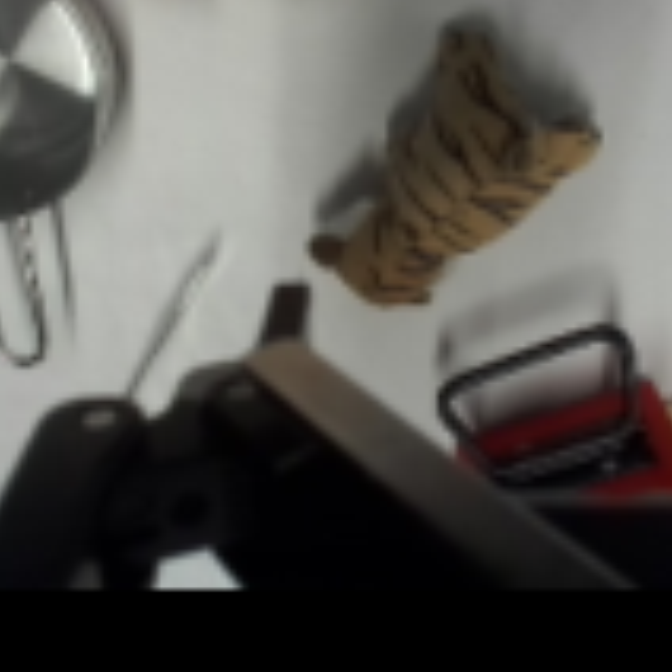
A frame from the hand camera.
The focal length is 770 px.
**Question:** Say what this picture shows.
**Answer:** A blurry view of a pale surface with a tiger-striped toy, a shiny metal object and a red item with a black loop, with dark gripper parts in the foreground.

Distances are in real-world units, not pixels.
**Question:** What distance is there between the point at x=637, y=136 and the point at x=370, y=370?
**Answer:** Around 197 mm

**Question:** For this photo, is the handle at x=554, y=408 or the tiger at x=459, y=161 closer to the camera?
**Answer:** The tiger

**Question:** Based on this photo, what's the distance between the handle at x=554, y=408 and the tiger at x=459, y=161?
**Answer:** Around 191 mm

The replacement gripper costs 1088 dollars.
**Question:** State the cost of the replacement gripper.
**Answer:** 1088 dollars

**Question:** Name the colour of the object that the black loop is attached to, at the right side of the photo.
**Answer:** It is red.

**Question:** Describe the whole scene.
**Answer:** Several objects rest on a pale, whitish surface, including a tan item with black stripes near the top and a round silver metal object at the upper left. A red object with a black loop sits at the right. Dark mechanical parts, likely a gripper, fill much of the lower part of the view, and the image is quite blurry.

